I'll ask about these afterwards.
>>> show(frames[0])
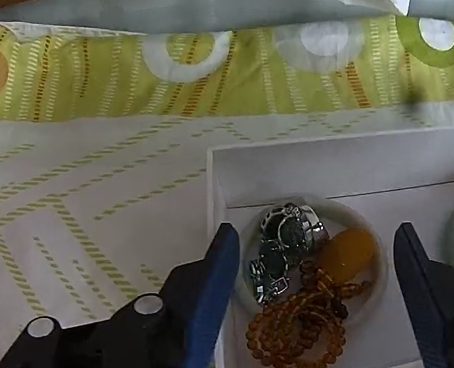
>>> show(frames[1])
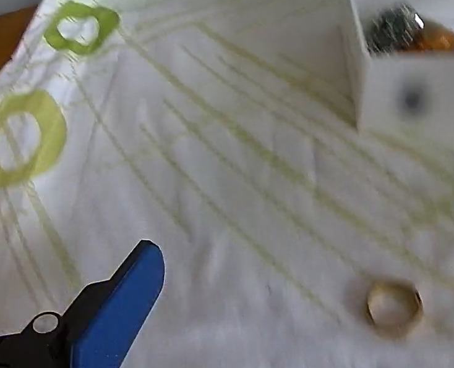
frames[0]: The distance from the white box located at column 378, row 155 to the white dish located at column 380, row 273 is 5.3 centimetres.
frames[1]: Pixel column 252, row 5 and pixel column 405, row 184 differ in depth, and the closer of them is pixel column 405, row 184.
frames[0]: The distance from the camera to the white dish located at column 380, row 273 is 15.0 centimetres.
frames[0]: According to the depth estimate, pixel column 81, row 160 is 21.6 centimetres from the camera.
